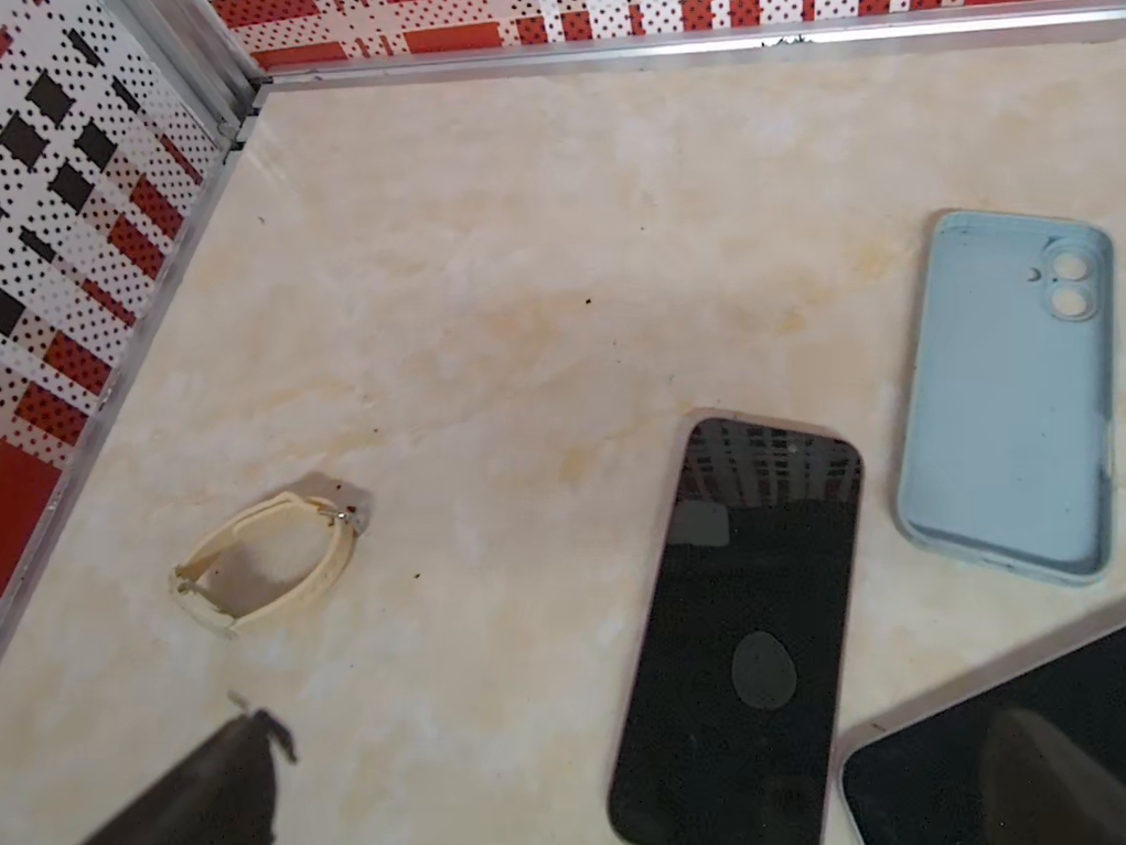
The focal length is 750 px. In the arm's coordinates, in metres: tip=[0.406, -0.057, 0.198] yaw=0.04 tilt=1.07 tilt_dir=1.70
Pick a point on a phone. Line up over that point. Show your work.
Phone: at (727, 737)
Where the gripper would land: (717, 835)
Offset right in the image ≈ 0.006 m
Offset up in the image ≈ 0.027 m
Image right, in the arm's axes = (cos(yaw), sin(yaw)) = (cos(0.04), sin(0.04)) = (0.999, 0.040)
Image up, in the arm's axes = (-sin(yaw), cos(yaw)) = (-0.040, 0.999)
Move = offset right × image right + offset up × image up = 0.006 × (0.999, 0.040) + 0.027 × (-0.040, 0.999) = (0.005, 0.027) m
New position = tip + move = (0.406, -0.057) + (0.005, 0.027) = (0.411, -0.030) m
Distance to move = √(0.005² + 0.027²) = 0.027 m
Lined up already (within 0.02 m)? 0.027 ≥ 0.02, so no
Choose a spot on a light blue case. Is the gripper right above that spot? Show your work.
Light blue case: at (1006, 461)
Where the gripper would land: (717, 835)
Offset right in the image ≈ 0.122 m
Offset up in the image ≈ 0.114 m
Image right, in the arm's axes = (cos(yaw), sin(yaw)) = (cos(0.04), sin(0.04)) = (0.999, 0.040)
Image up, in the arm's axes = (-sin(yaw), cos(yaw)) = (-0.040, 0.999)
Move = offset right × image right + offset up × image up = 0.122 × (0.999, 0.040) + 0.114 × (-0.040, 0.999) = (0.117, 0.119) m
New position = tip + move = (0.406, -0.057) + (0.117, 0.119) = (0.523, 0.062) m
Distance to move = √(0.117² + 0.119²) = 0.167 m
Lined up (within 0.02 m)? 0.167 ≥ 0.02, so no
